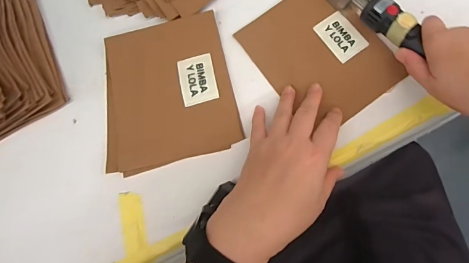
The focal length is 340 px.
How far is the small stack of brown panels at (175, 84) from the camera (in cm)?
40.4
